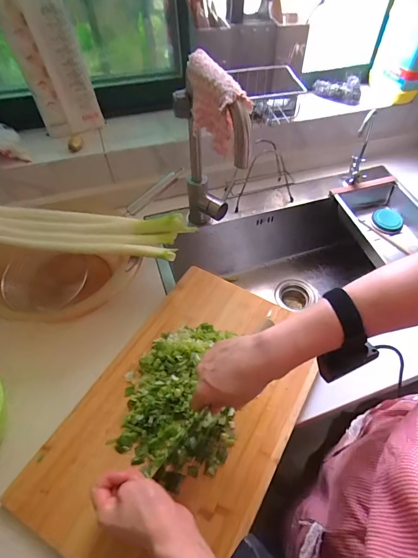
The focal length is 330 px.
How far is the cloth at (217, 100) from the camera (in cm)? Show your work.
Endpoints: (198, 48), (230, 156)
Actual size ≈ 16.1 cm
Size in the image = sqrt((230 - 198)^2 + (156 - 48)^2) = 113 px
Depth = focal length * actual size / size in the image = 330 * 16.1 / 113 = 47.0 cm
